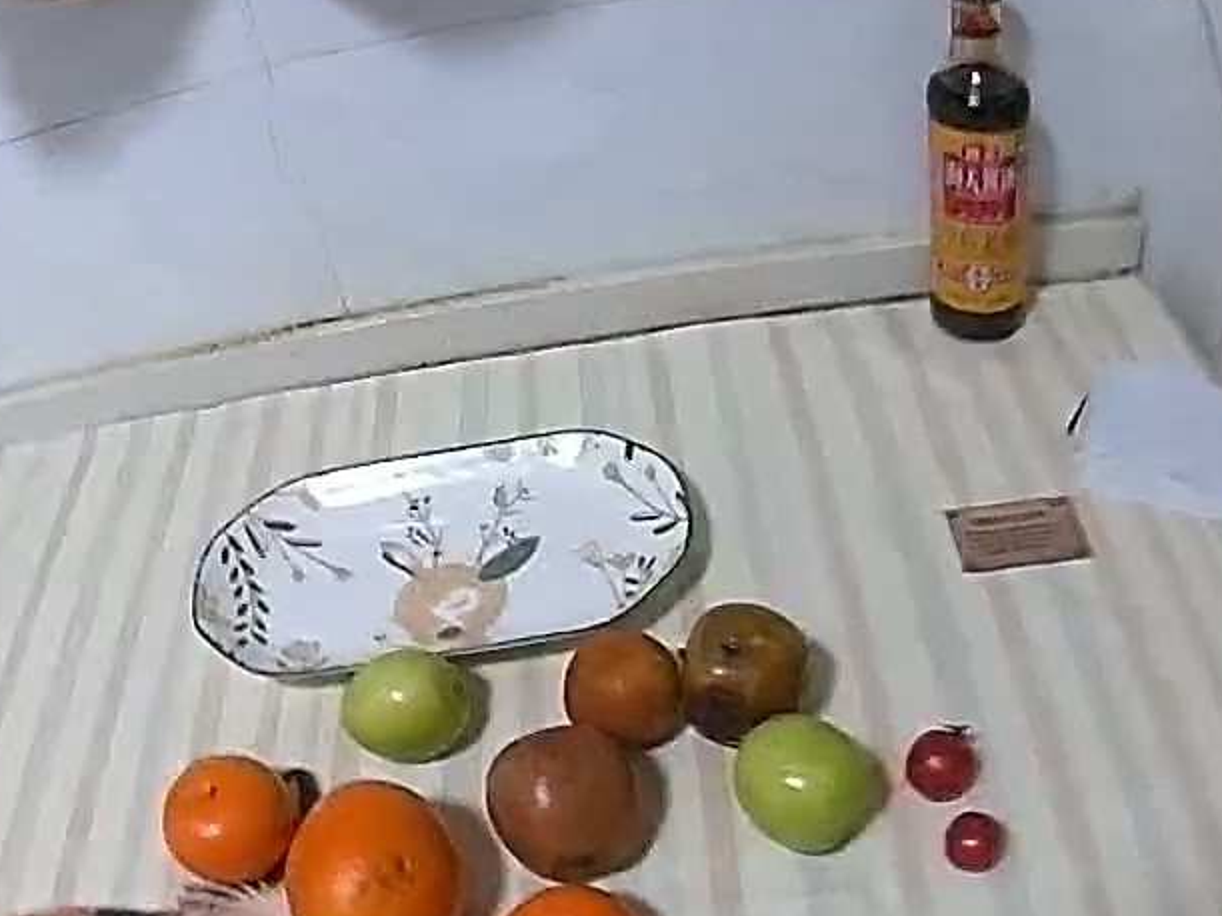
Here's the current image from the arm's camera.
- Which is nearer to bumping into the top border of the picture: the small card at (1019, 531) or the sauce bottle at (981, 179)?
= the sauce bottle
- Would the white cloth at (1203, 451) be on the left or right hand side of a person looking over the camera's shoulder?
= right
